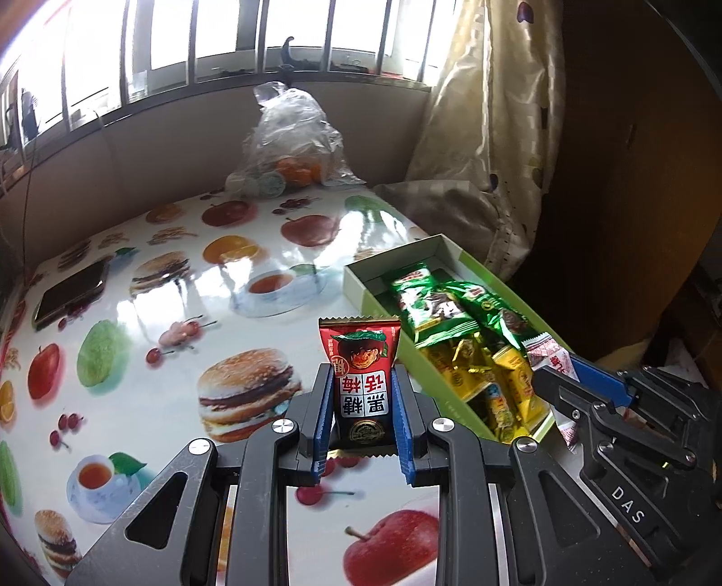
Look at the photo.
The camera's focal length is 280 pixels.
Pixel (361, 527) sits 149 mm from the camera.
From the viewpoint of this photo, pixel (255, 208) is 414 mm away.
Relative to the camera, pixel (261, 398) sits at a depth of 210 mm.
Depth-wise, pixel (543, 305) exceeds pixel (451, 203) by 213 mm.
